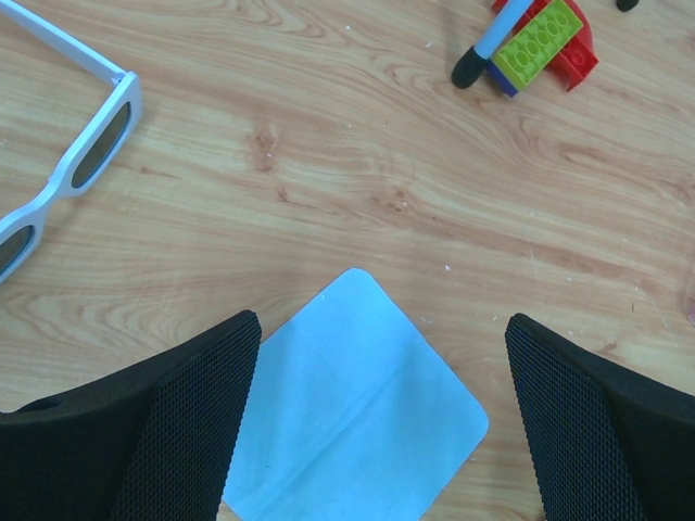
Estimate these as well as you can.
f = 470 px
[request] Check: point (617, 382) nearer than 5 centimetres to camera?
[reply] no
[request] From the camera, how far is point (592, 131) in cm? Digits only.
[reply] 38.7
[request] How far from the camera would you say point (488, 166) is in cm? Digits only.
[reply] 34.2
